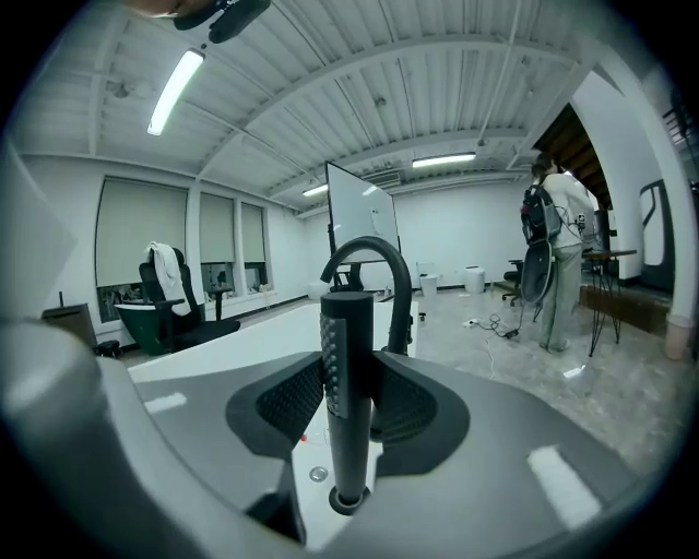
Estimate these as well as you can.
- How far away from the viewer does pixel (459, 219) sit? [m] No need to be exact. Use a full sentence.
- The range from the camera to pixel (459, 219) is 3.4 m.
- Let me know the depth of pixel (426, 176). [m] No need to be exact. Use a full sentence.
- The z-distance from the camera to pixel (426, 176) is 3.5 m.
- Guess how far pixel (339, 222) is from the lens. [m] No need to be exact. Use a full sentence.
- The distance between the lens and pixel (339, 222) is 1.3 m.
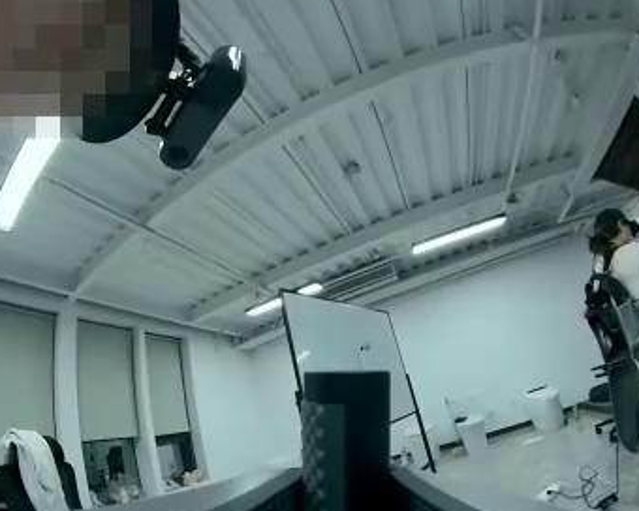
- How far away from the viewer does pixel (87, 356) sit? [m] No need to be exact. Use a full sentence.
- The range from the camera to pixel (87, 356) is 2.8 m.
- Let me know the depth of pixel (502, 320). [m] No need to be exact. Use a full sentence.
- The z-distance from the camera to pixel (502, 320) is 3.6 m.
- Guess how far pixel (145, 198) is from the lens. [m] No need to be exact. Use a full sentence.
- The distance between the lens and pixel (145, 198) is 2.3 m.
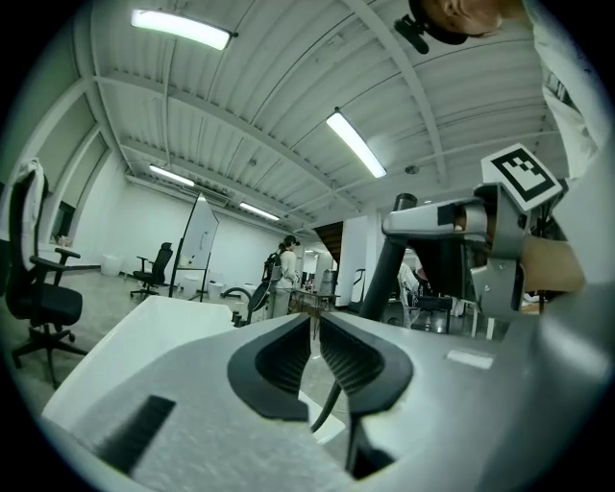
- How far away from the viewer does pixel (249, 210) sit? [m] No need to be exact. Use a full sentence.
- The range from the camera to pixel (249, 210) is 4.5 m.
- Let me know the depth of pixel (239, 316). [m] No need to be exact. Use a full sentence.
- The z-distance from the camera to pixel (239, 316) is 0.9 m.
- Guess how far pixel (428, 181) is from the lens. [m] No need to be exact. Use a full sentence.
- The distance between the lens and pixel (428, 181) is 2.2 m.
